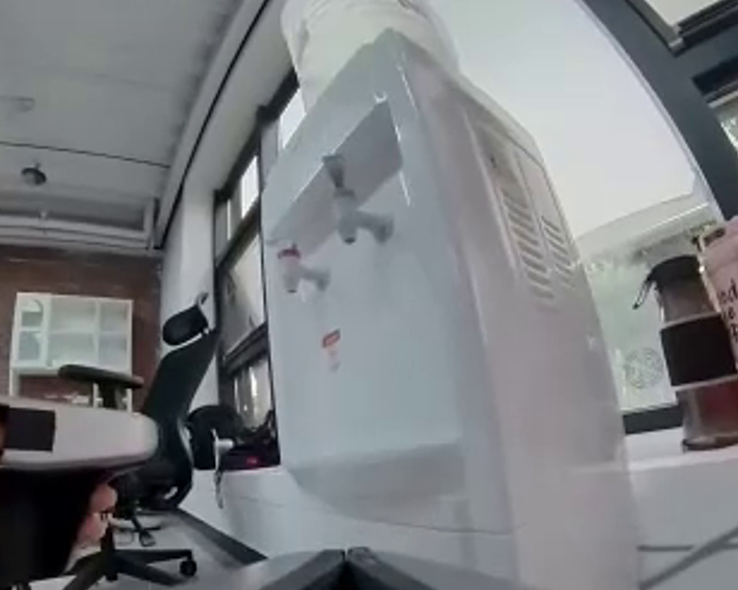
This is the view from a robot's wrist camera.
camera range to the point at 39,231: 256 cm
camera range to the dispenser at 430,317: 27 cm
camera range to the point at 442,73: 36 cm
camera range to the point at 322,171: 38 cm
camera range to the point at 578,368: 30 cm
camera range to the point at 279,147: 221 cm
